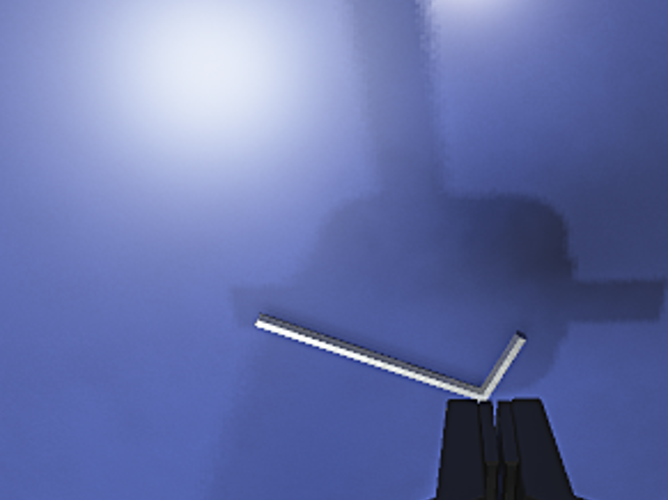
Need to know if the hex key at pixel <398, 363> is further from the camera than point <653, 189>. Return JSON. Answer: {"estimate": true}
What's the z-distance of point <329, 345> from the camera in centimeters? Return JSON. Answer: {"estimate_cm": 16.1}
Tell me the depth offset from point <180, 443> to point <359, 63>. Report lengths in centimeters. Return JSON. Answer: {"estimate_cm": -6.0}
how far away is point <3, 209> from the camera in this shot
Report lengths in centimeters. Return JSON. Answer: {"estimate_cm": 15.7}
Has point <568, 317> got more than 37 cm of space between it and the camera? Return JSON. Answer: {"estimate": false}
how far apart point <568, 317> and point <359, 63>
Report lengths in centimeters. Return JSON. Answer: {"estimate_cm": 8.1}
